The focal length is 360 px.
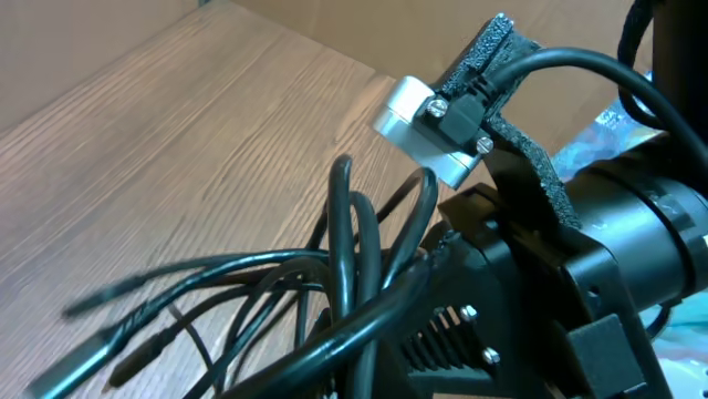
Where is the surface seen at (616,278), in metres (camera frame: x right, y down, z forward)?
(0.074, 0.022, 0.101)

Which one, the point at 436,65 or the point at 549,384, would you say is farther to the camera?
the point at 436,65

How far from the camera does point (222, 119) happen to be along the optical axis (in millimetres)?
575

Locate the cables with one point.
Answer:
(343,255)

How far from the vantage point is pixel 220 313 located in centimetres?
40.9

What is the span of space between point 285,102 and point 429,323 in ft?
1.88

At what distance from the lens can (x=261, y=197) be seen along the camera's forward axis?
0.51 meters

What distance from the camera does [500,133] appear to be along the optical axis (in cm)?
11.9

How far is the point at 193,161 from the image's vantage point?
1.687 ft

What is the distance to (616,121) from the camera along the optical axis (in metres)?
0.71

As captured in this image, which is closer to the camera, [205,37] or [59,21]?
[59,21]

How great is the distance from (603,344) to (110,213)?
0.50 metres

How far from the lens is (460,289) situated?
0.415 ft

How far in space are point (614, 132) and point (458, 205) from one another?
74.6cm

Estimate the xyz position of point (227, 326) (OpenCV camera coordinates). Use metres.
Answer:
(-0.144, 0.142, 0.403)

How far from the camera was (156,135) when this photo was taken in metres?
0.52

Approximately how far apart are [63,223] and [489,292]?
19.02 inches

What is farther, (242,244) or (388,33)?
(388,33)
